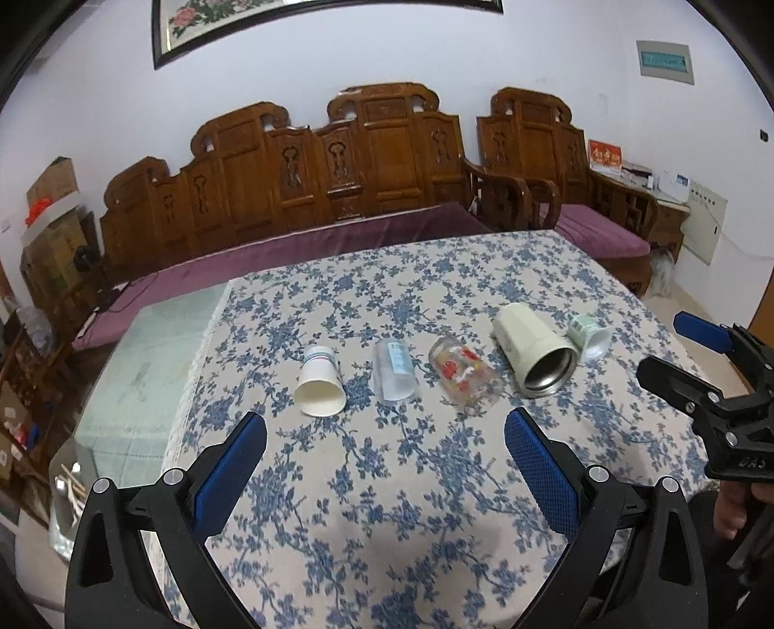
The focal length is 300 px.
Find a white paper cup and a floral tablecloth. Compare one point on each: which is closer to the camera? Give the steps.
White paper cup: pixel (320, 382), depth ≈ 36.7 cm
Floral tablecloth: pixel (387, 484), depth ≈ 31.5 cm
Compare the depths: 31.5 < 36.7
Closer to the camera: floral tablecloth
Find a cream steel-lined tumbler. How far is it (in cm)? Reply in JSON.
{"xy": [535, 351], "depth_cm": 34.3}
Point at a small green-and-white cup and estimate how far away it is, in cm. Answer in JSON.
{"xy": [588, 334], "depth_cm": 38.7}
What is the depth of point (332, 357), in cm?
42.4
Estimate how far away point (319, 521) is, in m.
0.282
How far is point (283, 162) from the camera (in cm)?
117.4
